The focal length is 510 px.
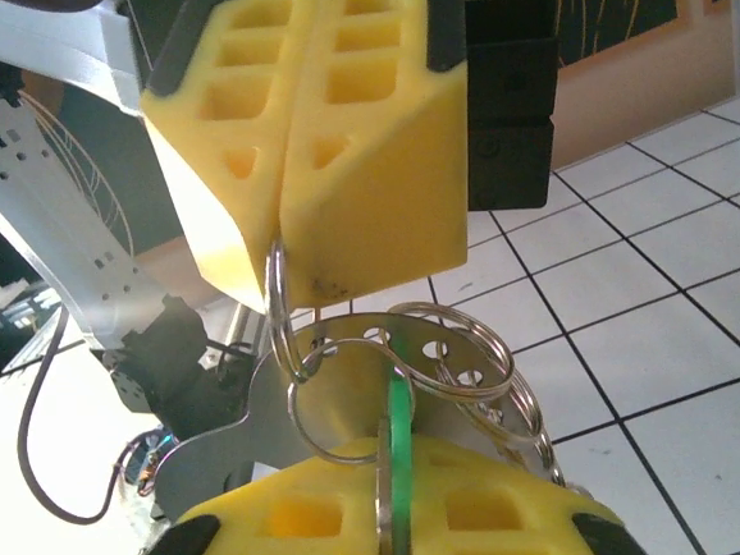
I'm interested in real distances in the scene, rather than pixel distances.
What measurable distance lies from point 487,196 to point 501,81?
1.18 inches

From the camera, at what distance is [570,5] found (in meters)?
0.627

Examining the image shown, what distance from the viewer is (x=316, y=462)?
0.079 m

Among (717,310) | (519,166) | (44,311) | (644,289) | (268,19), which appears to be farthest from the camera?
(44,311)

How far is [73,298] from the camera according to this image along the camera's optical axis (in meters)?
0.406

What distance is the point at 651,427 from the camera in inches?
12.83

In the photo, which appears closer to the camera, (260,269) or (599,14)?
(260,269)

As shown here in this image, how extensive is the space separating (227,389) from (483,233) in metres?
0.346

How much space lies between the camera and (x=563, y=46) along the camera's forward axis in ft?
2.127

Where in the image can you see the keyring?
(277, 301)

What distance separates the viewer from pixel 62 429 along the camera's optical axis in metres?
0.667

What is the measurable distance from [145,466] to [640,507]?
0.448 metres

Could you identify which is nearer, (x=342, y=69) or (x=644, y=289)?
(x=342, y=69)

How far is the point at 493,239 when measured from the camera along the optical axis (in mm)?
598

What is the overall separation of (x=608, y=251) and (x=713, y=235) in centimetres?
8.9

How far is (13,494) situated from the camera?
0.593 metres

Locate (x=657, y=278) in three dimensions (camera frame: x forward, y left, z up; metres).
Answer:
(0.433, -0.251, 0.000)

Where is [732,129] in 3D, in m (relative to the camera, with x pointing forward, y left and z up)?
(0.572, -0.423, 0.173)

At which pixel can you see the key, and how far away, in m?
(398, 439), 0.069 m
